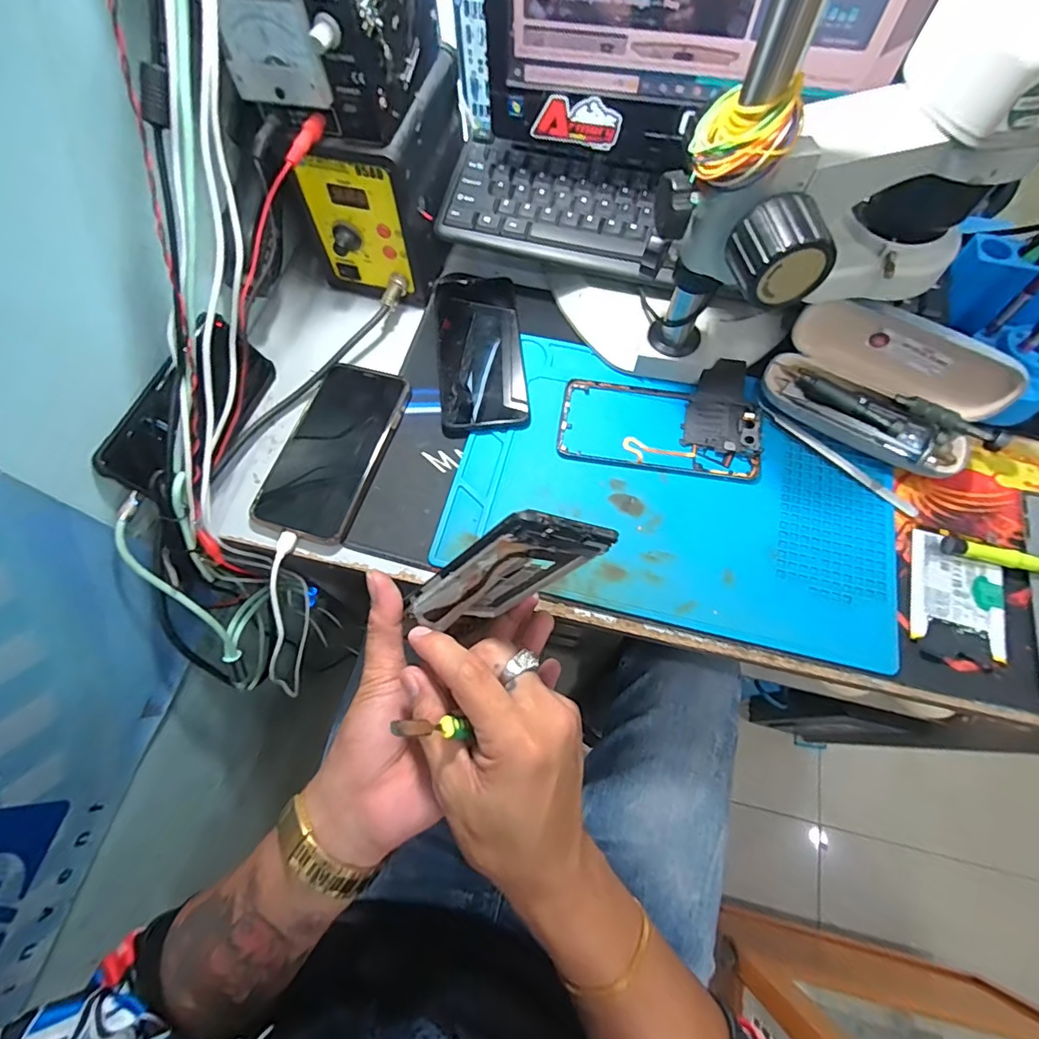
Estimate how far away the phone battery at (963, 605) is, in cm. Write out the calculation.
Edges: (914, 530), (1005, 664)
Real size parallel to the image plane ≈ 11.9 cm
Size in the image = √((1005 − 914)² + (664 − 530)²) = 162 px
Focal length ≈ 510 px
Distance from the camera = focal length × real size / size in the image = 510 × 11.9 / 162 = 37.5 cm
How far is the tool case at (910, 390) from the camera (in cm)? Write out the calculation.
Edges: (790, 343), (1006, 436)
Real size parallel to the image plane ≈ 18.3 cm
Size in the image = √((1006 − 790)² + (436 − 343)²) = 235 px
Distance from the camera = focal length × real size / size in the image = 510 × 18.3 / 235 = 39.7 cm
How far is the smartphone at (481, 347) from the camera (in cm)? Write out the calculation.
Edges: (471, 276), (483, 430)
Real size parallel to the image plane ≈ 13.9 cm
Size in the image = √((483 − 471)² + (430 − 276)²) = 154 px
Distance from the camera = focal length × real size / size in the image = 510 × 13.9 / 154 = 46.0 cm
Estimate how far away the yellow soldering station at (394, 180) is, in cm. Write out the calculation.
Edges: (448, 49), (408, 301)
Real size parallel to the image plane ≈ 22.8 cm
Size in the image = √((448 − 408)² + (301 − 49)²) = 255 px
Distance from the camera = focal length × real size / size in the image = 510 × 22.8 / 255 = 45.6 cm
